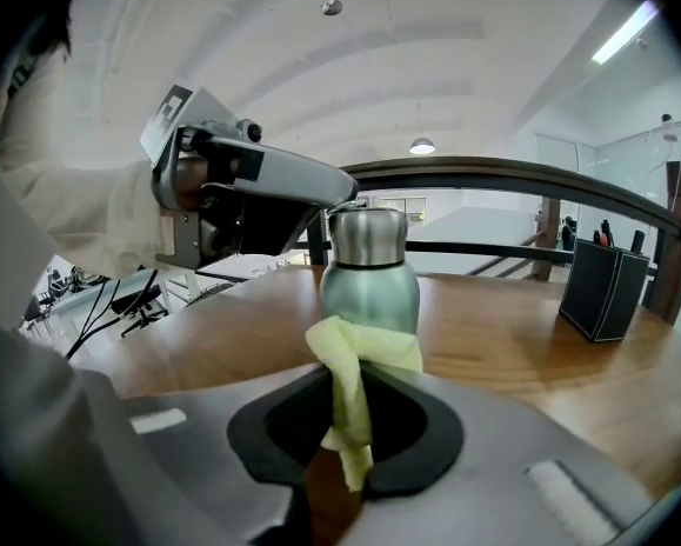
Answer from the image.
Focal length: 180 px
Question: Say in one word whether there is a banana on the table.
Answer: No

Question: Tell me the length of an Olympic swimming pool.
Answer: An Olympic swimming pool is 50 metres long.

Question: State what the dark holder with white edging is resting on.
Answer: The dark holder is on the wooden table.

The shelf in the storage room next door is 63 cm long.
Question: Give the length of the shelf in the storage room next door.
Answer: The shelf in the storage room next door is 63 cm long.

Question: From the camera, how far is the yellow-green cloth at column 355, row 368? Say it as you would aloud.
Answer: Eight centimetres.

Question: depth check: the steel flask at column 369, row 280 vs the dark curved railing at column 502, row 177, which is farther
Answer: The dark curved railing.

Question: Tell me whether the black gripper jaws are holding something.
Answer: Yes, they are.

